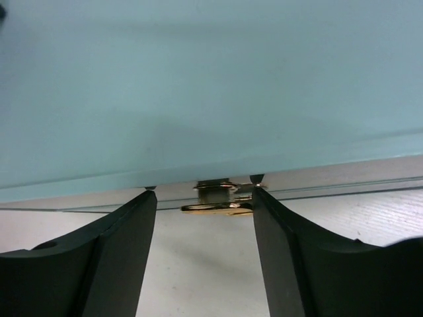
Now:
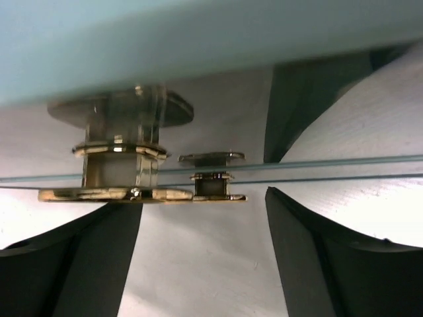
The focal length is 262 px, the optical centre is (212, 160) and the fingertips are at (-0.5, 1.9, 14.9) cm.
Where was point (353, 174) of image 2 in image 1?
[340, 192]
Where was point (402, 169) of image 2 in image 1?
[374, 187]
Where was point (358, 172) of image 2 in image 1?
[344, 191]
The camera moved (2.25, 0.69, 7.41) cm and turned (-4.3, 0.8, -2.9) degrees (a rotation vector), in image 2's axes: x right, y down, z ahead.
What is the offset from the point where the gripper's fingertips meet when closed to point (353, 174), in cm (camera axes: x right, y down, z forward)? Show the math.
Match in image 1: (340, 192)
Lens distortion: small
With the camera's turn undone = (340, 192) rotated by (4.3, -0.8, 2.9) degrees = (333, 178)
Parallax in x = 333 − 353 = -20 px
Pixels from centre = 333 − 212 = 121 px
Depth = (focal length × move right − pixels from centre × move ahead) ÷ parallax = (262 × 2.25 − 121 × 7.41) ÷ (-20) = (589.5 − 896.61) ÷ (-20) = -307.11 ÷ (-20) = 15.4 cm
Right of the camera = (x − centre x) × depth ÷ focal length = (353 − 212) × 15.4 ÷ 262 = 8.3 cm
Down from the camera = (y − centre y) × depth ÷ focal length = (174 − 160) × 15.4 ÷ 262 = 0.8 cm
Offset = (right, down, depth) − fingertips = (8.3, 0.8, 15.4) − (-0.5, 1.9, 14.9) = (8.8, -1.1, 0.5) cm
Would closing now pinch that exact spot? no
